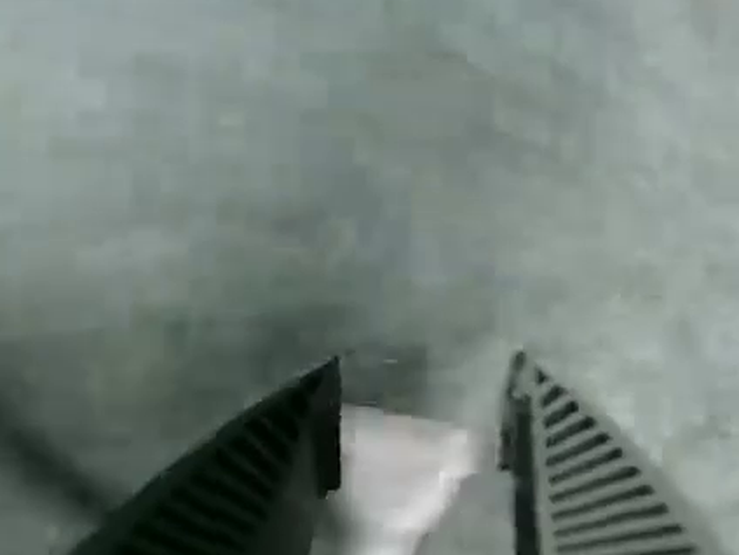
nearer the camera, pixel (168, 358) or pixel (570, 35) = pixel (570, 35)
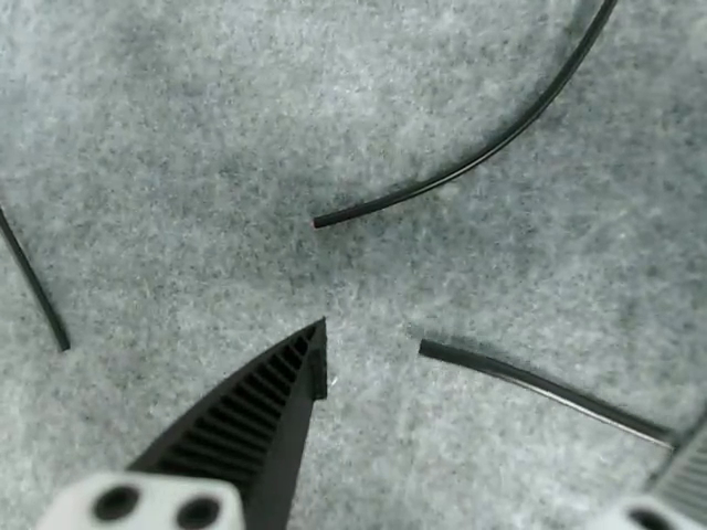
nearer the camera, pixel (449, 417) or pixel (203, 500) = pixel (203, 500)
